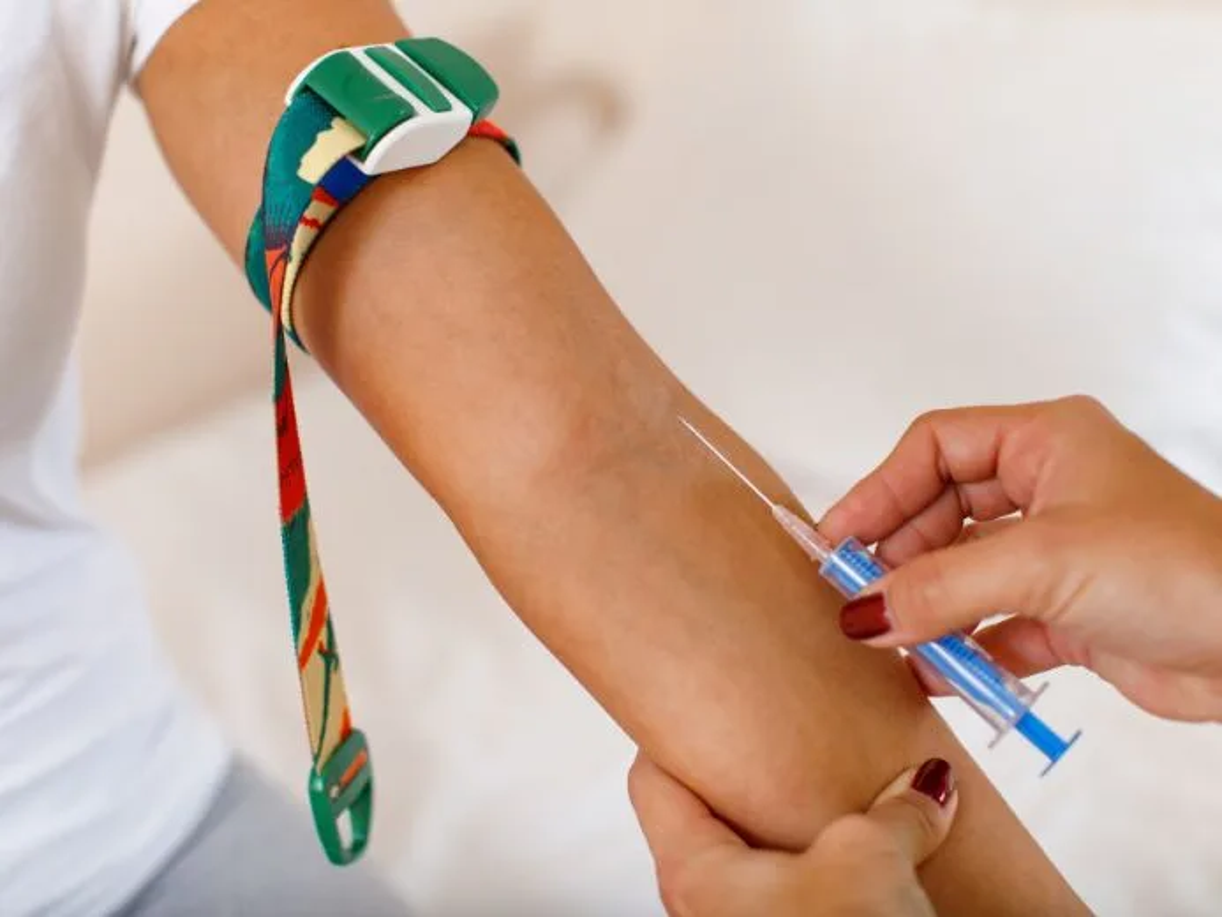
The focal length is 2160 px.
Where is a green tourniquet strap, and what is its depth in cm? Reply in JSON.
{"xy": [274, 279], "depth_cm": 53.0}
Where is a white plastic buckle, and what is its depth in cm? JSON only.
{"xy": [409, 133], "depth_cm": 52.5}
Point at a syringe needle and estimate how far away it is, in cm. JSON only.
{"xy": [727, 462], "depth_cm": 56.2}
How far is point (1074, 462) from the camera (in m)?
0.514
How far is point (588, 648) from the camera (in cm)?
54.1
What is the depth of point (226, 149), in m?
0.554
